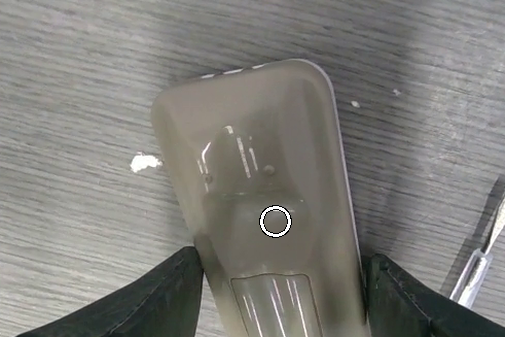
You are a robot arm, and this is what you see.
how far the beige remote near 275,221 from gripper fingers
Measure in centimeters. About 3.0 cm.
